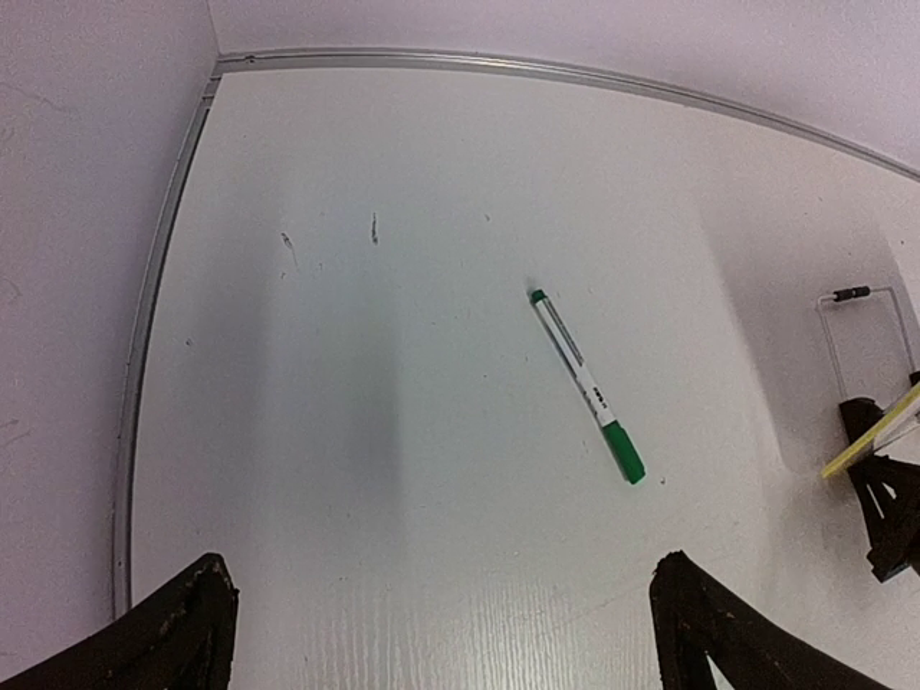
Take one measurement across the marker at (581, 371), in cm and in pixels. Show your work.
Actual span ≈ 14.2 cm
Edges: (537, 290), (639, 479)
Span in the image = √((639 − 537)² + (479 − 290)²) = 215 px
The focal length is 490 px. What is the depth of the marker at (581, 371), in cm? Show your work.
Distance from the camera = focal length × actual span ÷ span in the image = 490 × 14.2 ÷ 215 = 32.4 cm
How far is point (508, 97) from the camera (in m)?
0.411
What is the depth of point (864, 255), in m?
0.408
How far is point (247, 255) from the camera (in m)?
0.322
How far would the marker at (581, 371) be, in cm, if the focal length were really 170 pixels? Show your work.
Distance from the camera = focal length × actual span ÷ span in the image = 170 × 14.2 ÷ 215 = 11.2 cm
